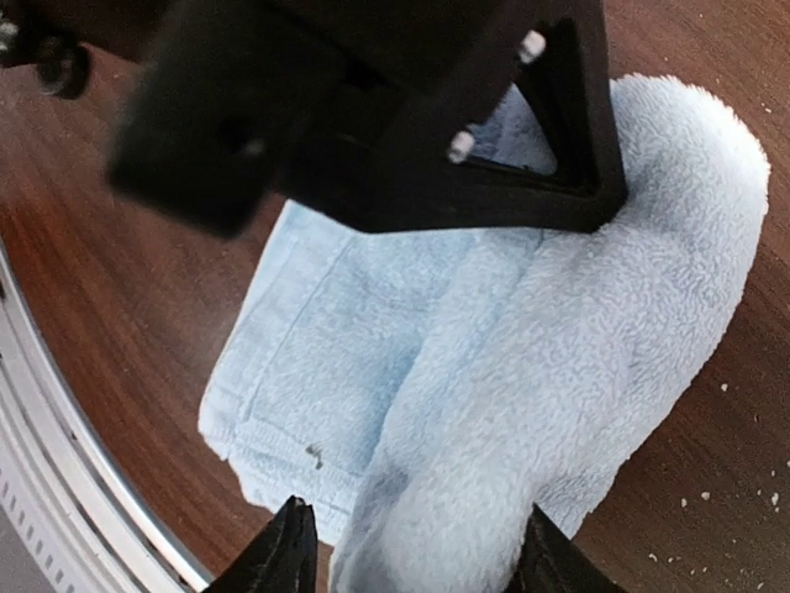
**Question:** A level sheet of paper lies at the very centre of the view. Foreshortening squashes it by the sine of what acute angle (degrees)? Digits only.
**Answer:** 79

